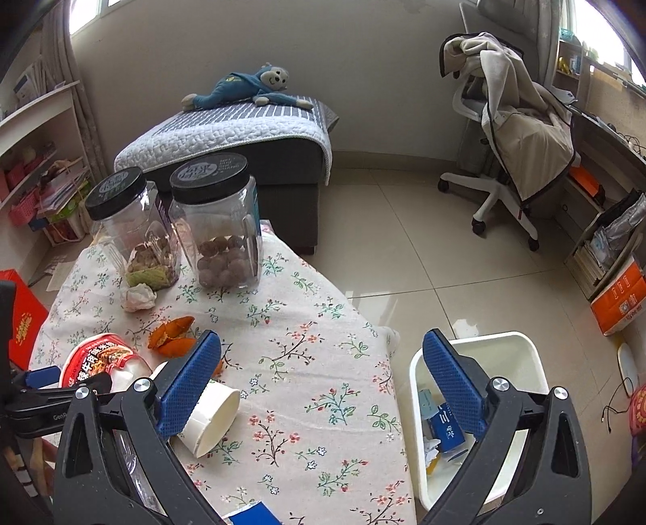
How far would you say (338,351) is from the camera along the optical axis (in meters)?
0.271

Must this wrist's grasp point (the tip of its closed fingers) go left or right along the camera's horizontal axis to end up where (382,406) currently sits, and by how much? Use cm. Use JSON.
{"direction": "right", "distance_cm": 6.1}

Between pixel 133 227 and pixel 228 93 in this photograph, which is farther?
pixel 228 93

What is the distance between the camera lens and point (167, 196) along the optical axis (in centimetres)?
53.6

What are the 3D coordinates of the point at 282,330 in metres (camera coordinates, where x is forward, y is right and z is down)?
(0.290, -0.049, 0.079)

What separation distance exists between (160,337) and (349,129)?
1109 mm

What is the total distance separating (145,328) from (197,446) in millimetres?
194

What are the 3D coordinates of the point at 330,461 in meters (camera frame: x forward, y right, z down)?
(0.185, 0.007, 0.191)

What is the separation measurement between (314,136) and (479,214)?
2.456ft

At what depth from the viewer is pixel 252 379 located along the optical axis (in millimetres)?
243

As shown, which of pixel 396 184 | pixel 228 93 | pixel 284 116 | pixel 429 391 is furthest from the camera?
pixel 396 184

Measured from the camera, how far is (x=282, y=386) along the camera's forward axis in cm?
24.0

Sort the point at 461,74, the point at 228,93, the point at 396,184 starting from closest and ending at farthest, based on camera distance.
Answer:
1. the point at 228,93
2. the point at 461,74
3. the point at 396,184

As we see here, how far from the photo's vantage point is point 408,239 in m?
0.821

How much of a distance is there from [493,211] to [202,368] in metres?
1.312

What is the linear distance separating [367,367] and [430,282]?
515 mm

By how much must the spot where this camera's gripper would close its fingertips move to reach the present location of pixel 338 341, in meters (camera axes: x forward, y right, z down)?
(0.152, 0.016, 0.053)

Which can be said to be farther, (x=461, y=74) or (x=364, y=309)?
(x=461, y=74)

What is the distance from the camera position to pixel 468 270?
28.87 inches

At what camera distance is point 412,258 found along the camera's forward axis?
2.485ft

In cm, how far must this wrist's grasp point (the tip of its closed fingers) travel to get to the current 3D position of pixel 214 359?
5.9

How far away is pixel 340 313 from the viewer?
1.030 ft

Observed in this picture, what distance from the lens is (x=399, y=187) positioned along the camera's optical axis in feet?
3.512

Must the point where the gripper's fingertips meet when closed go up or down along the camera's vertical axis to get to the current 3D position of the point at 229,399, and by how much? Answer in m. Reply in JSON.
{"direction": "down", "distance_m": 0.085}

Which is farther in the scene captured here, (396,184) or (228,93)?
(396,184)

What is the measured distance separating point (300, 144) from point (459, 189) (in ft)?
3.226

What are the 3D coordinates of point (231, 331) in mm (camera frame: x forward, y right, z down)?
(280, -112, 82)
